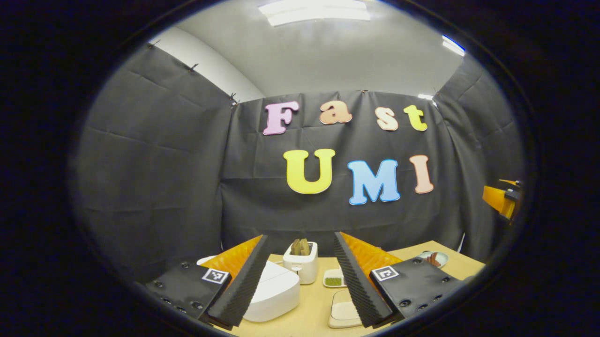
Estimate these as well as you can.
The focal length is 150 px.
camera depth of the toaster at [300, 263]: 48.4 centimeters.
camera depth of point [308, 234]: 89.3 centimeters.
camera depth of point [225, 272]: 6.5 centimeters.
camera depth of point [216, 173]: 104.8 centimeters.
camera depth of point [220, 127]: 112.9 centimeters.
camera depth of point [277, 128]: 114.4 centimeters.
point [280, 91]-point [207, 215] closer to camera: Point [207, 215].
